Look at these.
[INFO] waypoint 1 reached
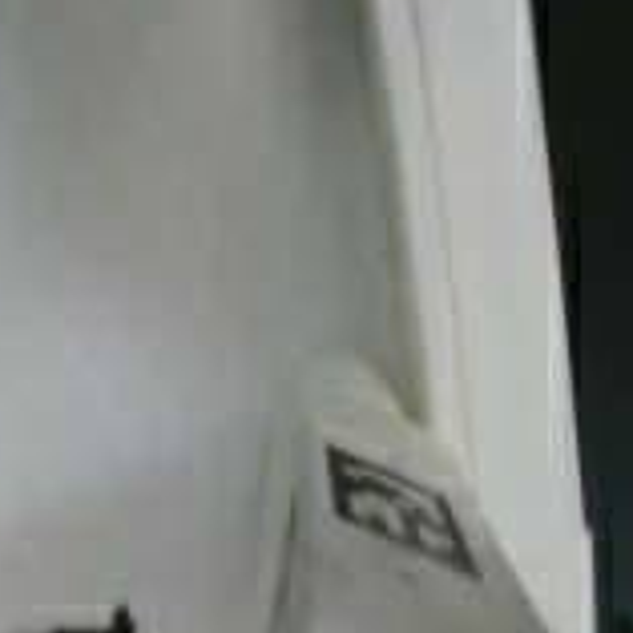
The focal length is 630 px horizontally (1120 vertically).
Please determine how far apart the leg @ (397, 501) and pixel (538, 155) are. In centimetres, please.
around 5.1 cm
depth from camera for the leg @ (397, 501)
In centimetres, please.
around 9.3 cm
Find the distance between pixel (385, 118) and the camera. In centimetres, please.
around 12.5 cm
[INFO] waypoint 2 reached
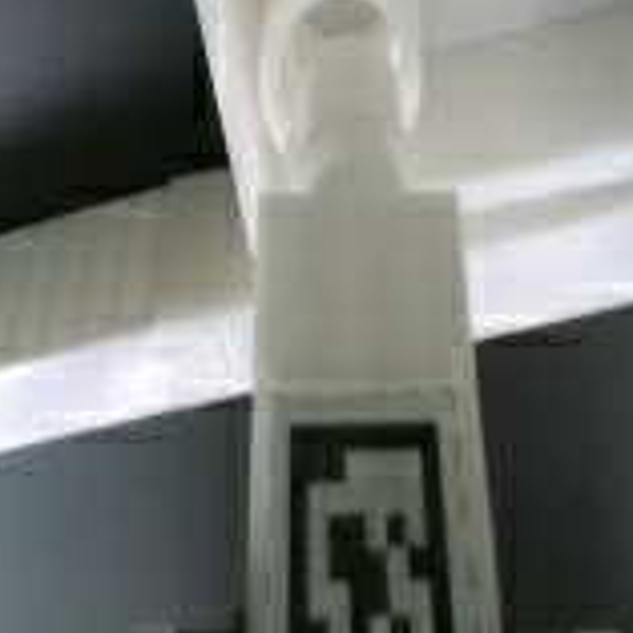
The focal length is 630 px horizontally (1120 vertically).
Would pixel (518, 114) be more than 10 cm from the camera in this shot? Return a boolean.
true
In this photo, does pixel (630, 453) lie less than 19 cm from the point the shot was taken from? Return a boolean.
false
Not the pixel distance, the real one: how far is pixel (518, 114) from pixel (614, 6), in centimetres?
around 3.0 cm
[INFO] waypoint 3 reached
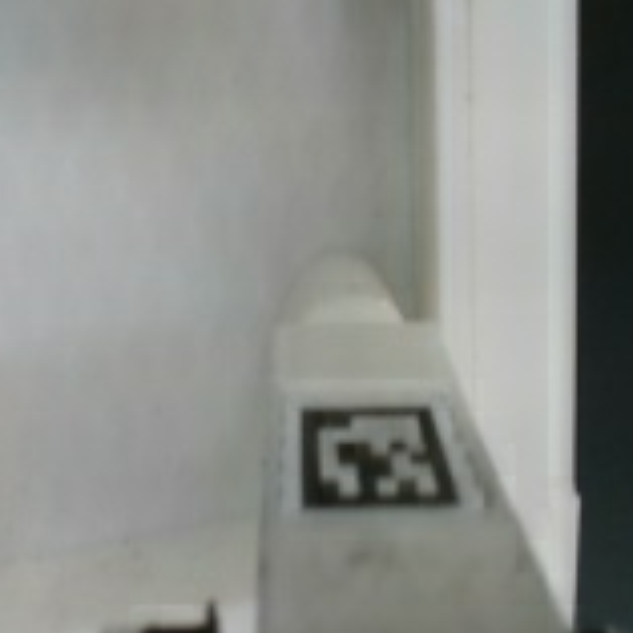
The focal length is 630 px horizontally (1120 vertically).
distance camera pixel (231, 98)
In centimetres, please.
around 14.7 cm
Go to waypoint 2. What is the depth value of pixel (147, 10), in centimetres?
around 15.9 cm
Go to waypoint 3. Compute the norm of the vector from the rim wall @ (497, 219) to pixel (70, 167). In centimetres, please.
around 9.5 cm
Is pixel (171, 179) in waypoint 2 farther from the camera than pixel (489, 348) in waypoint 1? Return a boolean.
true
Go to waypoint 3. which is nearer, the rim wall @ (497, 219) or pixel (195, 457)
the rim wall @ (497, 219)
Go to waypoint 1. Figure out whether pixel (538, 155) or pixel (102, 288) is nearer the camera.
pixel (538, 155)
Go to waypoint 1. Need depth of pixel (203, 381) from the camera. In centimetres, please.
around 14.6 cm
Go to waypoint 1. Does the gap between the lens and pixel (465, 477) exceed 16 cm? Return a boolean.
false
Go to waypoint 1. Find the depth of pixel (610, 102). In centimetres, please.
around 14.7 cm
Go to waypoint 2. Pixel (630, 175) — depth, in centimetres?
around 14.4 cm
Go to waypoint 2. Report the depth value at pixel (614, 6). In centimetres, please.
around 15.6 cm
